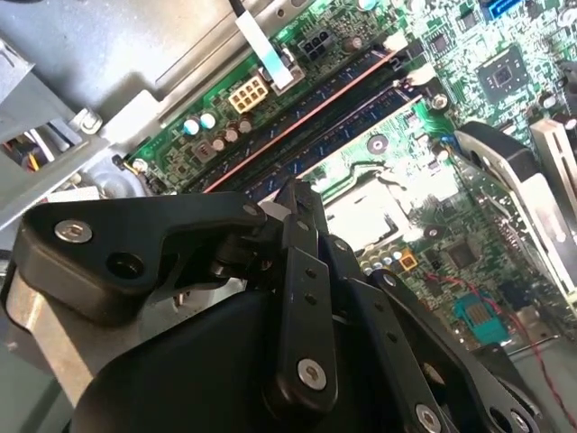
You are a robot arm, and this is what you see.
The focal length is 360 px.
Operator: Can you tell how far point x=394, y=335 is from the camera?
1) 8.3 cm
2) 4.4 cm
Robot: 1
Operator: Tell me the distance from the viewpoint to point x=393, y=133.
1) 13.9 cm
2) 20.2 cm
Robot: 2
Operator: Tell me which of point x=452, y=395 and point x=355, y=206 sits nearer to the lens.
1) point x=355, y=206
2) point x=452, y=395
Robot: 2
Operator: What's the spatial distance between point x=393, y=133 and point x=452, y=395?
1) 14.8 cm
2) 4.6 cm
3) 8.2 cm
4) 2.6 cm
Robot: 1
Operator: What's the camera's distance to point x=270, y=52?
1) 16.4 cm
2) 11.5 cm
3) 8.0 cm
Robot: 1
Operator: Camera-to-point x=555, y=349 range?
1) 22.2 cm
2) 37.5 cm
Robot: 1
Operator: how far is point x=247, y=100 from point x=355, y=206 in real life
1) 9.0 cm
2) 12.7 cm
3) 25.3 cm
4) 17.9 cm
Robot: 1
